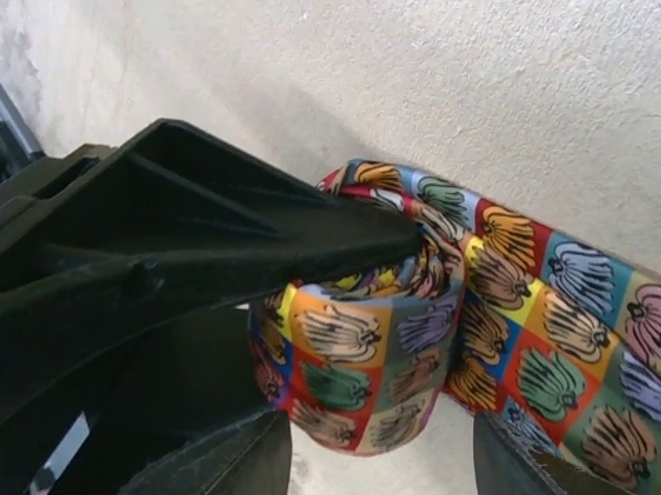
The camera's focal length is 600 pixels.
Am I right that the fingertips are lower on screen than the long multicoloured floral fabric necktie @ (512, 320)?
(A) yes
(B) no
(A) yes
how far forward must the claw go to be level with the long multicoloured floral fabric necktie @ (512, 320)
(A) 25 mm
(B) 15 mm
(A) 25 mm
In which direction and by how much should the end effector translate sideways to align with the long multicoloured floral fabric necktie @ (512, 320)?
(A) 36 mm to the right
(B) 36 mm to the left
(A) 36 mm to the right
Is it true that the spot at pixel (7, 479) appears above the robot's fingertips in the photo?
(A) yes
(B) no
(B) no
